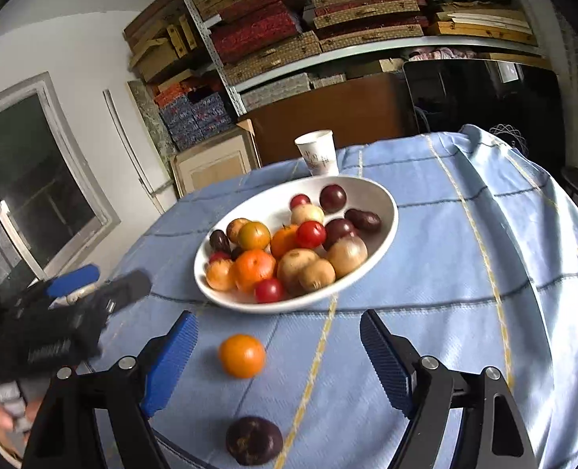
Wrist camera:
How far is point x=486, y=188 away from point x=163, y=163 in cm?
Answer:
176.5cm
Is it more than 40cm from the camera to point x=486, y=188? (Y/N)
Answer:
N
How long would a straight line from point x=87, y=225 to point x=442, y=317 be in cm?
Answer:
162.3cm
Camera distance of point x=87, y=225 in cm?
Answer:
109.5cm
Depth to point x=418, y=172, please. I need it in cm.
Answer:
37.1cm
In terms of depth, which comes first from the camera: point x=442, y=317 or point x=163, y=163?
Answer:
point x=442, y=317
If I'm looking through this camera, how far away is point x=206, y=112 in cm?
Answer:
139.1cm
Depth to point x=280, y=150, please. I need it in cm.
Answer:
132.7cm
